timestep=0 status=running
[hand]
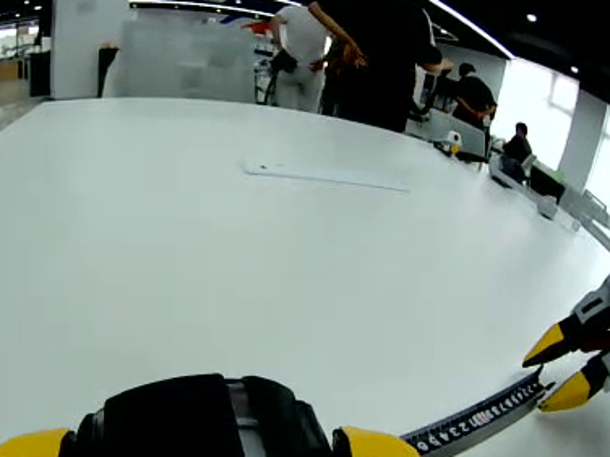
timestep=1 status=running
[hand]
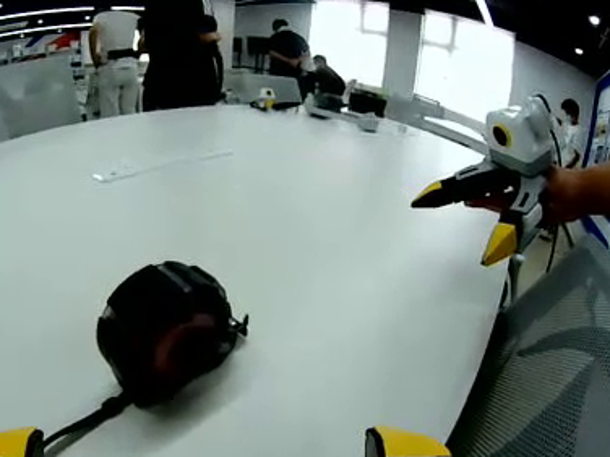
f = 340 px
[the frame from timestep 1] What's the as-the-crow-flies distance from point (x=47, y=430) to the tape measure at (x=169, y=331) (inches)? 4 in
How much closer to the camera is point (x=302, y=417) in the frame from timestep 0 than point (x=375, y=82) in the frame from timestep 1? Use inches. 218 in
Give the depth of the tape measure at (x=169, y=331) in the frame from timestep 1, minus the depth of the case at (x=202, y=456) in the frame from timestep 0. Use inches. 4 in
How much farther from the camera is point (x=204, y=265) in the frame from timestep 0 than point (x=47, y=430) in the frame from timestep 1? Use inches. 5 in
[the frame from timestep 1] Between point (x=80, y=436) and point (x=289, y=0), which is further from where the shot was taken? point (x=289, y=0)
